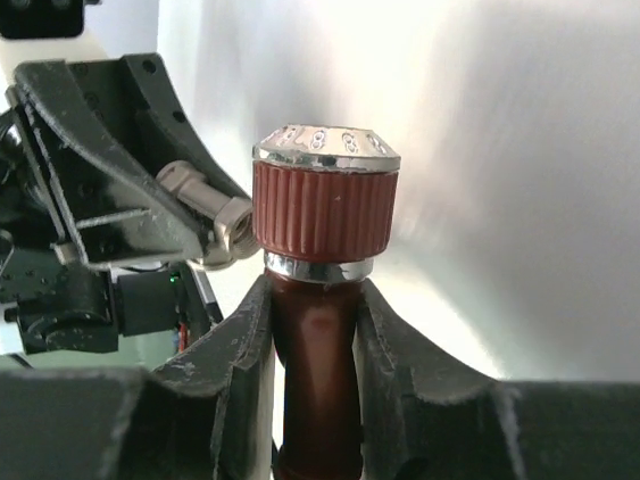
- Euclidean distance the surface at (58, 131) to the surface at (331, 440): 17.8 centimeters
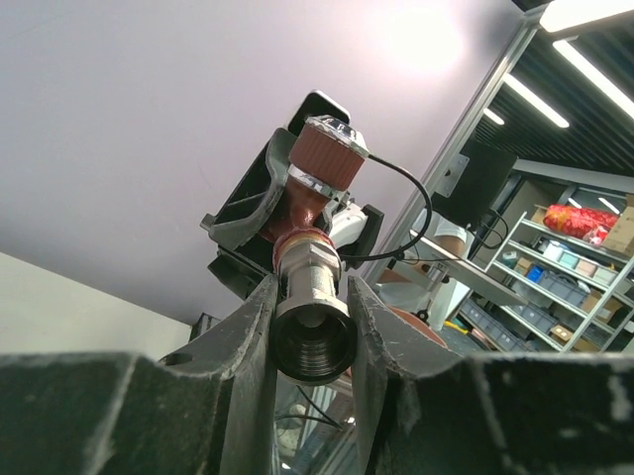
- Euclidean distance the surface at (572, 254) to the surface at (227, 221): 472.1 centimeters
